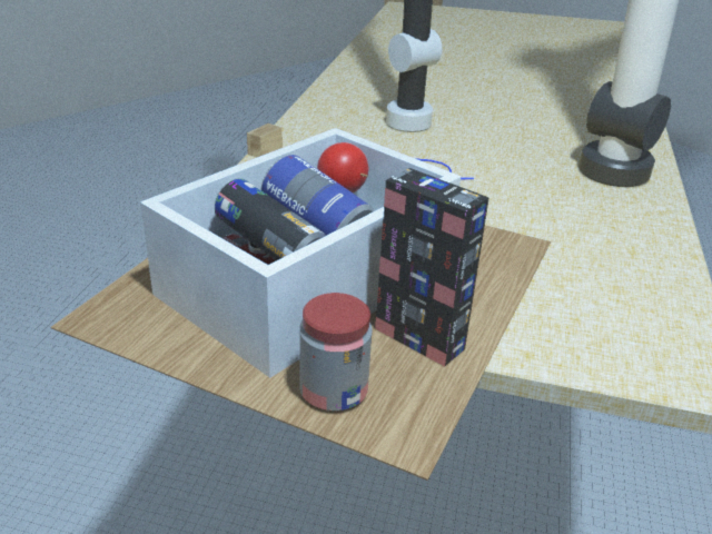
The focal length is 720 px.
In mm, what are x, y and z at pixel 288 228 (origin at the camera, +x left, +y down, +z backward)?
(69, -39, -742)

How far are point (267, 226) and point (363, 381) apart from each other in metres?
0.20

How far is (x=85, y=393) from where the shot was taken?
2006 millimetres

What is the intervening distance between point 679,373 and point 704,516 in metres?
1.22

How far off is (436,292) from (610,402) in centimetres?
20.6

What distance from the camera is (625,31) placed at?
3.356ft

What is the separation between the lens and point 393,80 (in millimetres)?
1495

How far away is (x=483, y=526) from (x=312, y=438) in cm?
48.5

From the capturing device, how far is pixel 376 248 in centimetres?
76.6

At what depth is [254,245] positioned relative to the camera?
79.9 centimetres

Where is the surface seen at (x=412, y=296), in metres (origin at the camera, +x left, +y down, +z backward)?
(-0.056, 0.030, -0.729)

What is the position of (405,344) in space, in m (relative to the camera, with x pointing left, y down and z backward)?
(-0.052, 0.081, -0.764)

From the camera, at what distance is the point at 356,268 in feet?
2.47

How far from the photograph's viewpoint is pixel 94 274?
8.218 feet

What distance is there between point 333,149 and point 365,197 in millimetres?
98

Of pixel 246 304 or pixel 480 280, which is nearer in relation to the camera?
pixel 246 304

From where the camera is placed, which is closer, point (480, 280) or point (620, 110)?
point (480, 280)

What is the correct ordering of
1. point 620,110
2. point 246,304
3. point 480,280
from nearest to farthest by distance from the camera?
point 246,304, point 480,280, point 620,110

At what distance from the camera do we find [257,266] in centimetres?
66.3

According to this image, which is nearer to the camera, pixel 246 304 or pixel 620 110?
pixel 246 304

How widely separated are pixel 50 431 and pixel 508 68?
1.46 m

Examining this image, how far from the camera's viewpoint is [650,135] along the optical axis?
1.08m

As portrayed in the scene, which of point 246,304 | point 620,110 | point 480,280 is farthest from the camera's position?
point 620,110
